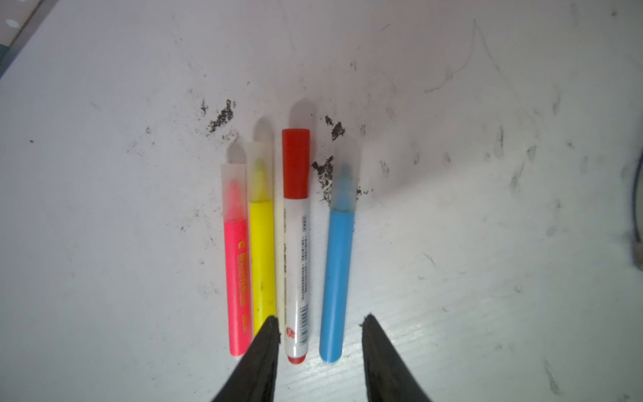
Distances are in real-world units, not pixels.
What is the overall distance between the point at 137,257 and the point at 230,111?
143 mm

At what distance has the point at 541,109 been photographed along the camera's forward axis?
11.3 centimetres

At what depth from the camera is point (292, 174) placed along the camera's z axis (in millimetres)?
133

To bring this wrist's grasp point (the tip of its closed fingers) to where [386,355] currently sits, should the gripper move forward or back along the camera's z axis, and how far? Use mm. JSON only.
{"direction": "back", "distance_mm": 24}

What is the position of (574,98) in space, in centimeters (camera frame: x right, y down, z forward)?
(12.3, -4.5, 10.9)

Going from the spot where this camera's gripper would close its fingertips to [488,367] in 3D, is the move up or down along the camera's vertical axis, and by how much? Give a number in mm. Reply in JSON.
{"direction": "down", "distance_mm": 45}

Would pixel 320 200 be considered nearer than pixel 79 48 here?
Yes

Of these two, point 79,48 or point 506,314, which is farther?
point 79,48

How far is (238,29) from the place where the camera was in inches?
5.60

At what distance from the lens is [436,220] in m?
0.132

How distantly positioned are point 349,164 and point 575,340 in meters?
0.154

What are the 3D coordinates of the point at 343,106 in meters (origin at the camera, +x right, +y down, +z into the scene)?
(0.014, -0.051, 0.134)

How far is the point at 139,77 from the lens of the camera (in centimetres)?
16.4

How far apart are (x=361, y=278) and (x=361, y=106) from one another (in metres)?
0.101

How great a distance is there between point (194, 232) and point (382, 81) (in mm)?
163

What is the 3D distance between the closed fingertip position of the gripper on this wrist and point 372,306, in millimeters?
66

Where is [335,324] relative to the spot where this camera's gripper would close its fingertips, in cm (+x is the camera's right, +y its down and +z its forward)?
(0.9, 2.4, 4.8)

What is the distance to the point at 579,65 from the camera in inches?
4.21

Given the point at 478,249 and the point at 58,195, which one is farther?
the point at 58,195

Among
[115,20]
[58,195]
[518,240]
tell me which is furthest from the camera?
[58,195]

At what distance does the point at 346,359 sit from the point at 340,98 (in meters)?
0.164

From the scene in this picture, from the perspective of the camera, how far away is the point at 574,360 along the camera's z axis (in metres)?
0.125

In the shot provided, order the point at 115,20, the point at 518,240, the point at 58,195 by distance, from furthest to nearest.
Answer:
the point at 58,195 → the point at 115,20 → the point at 518,240

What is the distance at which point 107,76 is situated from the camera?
0.171 m

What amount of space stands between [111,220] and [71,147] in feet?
0.216

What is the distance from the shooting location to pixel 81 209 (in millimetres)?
197

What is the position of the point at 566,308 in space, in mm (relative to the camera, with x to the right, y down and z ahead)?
(134, 56, 123)
